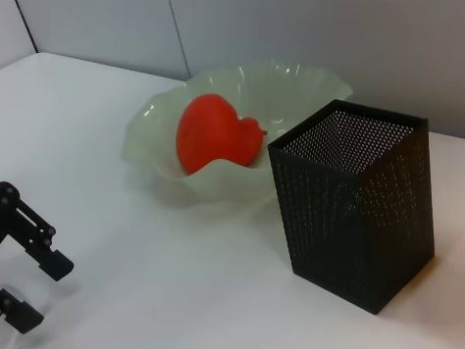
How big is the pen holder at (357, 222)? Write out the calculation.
Physical size ≈ 13.6 cm
Edges: (346, 102), (357, 305)
Apparent size = sqrt((357 - 346)^2 + (305 - 102)^2) = 203 px
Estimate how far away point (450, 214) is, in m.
0.450
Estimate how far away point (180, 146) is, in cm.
57.0
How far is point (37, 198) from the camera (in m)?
0.619
